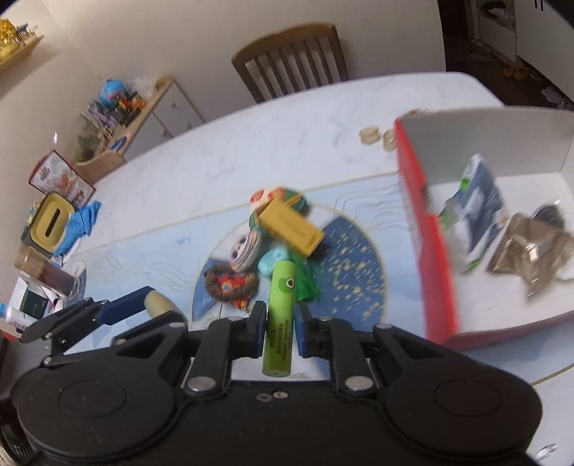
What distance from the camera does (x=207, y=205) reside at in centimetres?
44.3

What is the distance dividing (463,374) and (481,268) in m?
0.240

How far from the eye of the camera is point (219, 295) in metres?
0.304

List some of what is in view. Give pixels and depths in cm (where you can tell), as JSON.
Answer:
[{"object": "blue-white packet", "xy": [477, 204], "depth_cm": 20.1}, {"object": "skull-face plush", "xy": [246, 250], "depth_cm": 30.5}, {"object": "lime-green tube", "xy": [281, 315], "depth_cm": 13.9}, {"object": "brown woven ring charm", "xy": [230, 285]}, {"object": "yellow carton", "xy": [291, 224], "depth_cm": 29.4}, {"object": "clear bag", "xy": [531, 251]}]

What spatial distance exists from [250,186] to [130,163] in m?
0.533

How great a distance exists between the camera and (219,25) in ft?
2.755

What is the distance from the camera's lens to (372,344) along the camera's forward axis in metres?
0.084

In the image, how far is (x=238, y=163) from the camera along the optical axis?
46.9cm

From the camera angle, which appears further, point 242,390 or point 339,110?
point 339,110

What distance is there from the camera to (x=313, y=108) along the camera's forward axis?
47.8cm

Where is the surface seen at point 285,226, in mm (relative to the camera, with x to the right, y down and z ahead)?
(4, -21, 294)

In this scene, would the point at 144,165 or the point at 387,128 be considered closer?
the point at 387,128

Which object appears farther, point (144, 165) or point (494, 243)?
point (144, 165)

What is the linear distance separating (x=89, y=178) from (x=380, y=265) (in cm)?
98.9

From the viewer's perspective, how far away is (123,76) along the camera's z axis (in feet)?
3.213

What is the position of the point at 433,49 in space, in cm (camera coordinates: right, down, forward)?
(72.1, -92.8, 85.7)

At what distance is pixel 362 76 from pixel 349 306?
3.982 feet

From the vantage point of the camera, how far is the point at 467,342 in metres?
0.151
